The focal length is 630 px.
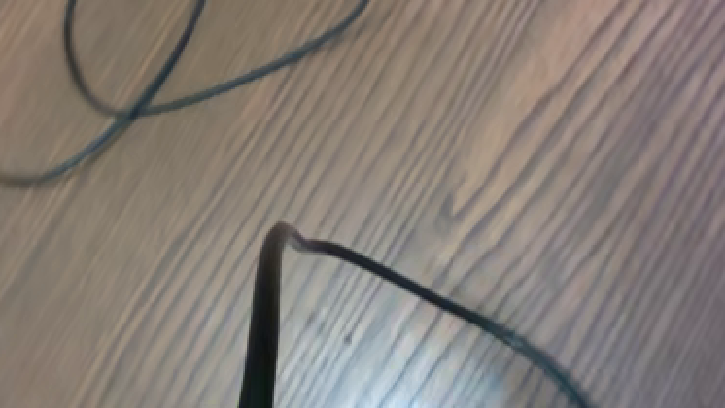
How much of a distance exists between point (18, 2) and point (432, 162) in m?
0.324

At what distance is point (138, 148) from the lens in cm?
35.9

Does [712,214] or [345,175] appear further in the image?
[345,175]

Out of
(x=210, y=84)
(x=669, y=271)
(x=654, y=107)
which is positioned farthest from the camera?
(x=210, y=84)

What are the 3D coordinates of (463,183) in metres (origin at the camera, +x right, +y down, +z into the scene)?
(0.046, -0.009, 0.308)

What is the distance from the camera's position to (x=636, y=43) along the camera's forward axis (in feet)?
1.016

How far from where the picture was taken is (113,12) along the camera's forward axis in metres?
0.397

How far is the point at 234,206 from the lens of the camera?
33.3 cm

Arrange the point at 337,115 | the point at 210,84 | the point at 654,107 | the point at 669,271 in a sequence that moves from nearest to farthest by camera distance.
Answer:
the point at 669,271 < the point at 654,107 < the point at 337,115 < the point at 210,84

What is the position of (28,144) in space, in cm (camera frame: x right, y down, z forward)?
(-21.7, -3.9, 38.2)

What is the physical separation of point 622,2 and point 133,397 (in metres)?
0.308

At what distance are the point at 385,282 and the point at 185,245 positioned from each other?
0.366ft

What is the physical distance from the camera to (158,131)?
0.360 m

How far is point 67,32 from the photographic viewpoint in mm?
401

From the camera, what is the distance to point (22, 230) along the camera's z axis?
1.188ft

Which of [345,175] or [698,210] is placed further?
[345,175]

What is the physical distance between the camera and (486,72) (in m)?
0.323

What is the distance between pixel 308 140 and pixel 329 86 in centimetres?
3.2

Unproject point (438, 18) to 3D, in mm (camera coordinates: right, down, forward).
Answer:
(37, -96, 338)

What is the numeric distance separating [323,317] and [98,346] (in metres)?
0.129

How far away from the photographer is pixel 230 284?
1.050 feet

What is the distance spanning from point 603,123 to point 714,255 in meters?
0.071

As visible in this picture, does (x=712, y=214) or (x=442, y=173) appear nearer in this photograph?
(x=712, y=214)
